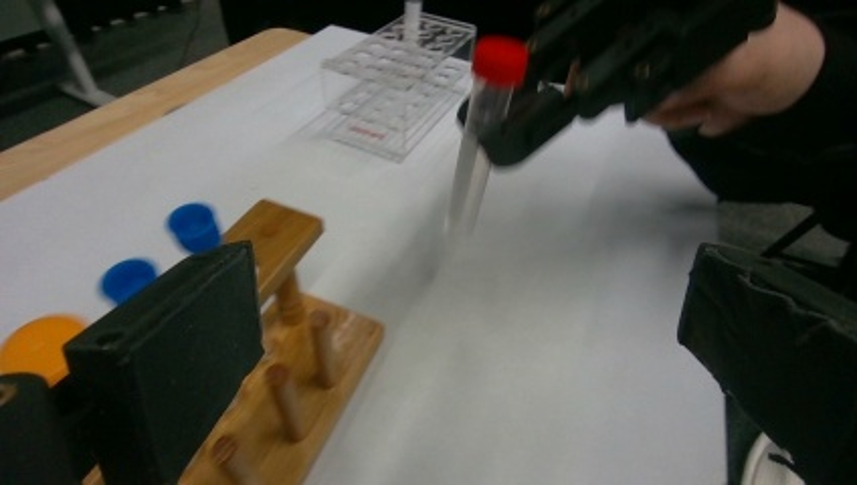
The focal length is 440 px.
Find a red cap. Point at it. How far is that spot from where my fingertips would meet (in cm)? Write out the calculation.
Where the fingertips would meet: at (465, 272), depth ≈ 11.4 cm
Red cap: at (502, 55), depth ≈ 16.4 cm
Forward = object depth − fingertip depth = 16.4 − 11.4 = 5.0 cm
Right of the fingertips ≈ 1.8 cm
Down from the fingertips ≈ -7.8 cm
Total distance = √(forward² + right² + down²) = √(5.0² + 1.8² + (-7.8)²) = 9.4 cm
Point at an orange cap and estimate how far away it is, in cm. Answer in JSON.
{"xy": [31, 350], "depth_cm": 11.0}
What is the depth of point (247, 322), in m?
0.08
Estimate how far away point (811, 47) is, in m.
0.20
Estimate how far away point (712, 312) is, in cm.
7.8
